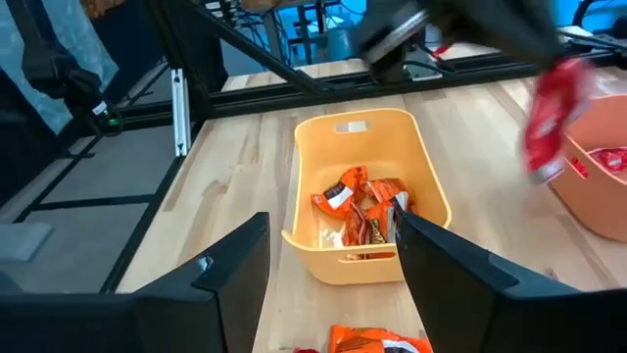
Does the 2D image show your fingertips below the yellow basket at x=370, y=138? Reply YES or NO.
YES.

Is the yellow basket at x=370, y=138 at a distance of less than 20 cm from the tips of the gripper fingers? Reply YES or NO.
NO.

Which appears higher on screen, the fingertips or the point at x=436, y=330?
The fingertips.

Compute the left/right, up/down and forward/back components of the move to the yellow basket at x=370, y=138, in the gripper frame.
6.5 cm to the right, 4.7 cm down, 30.8 cm forward.

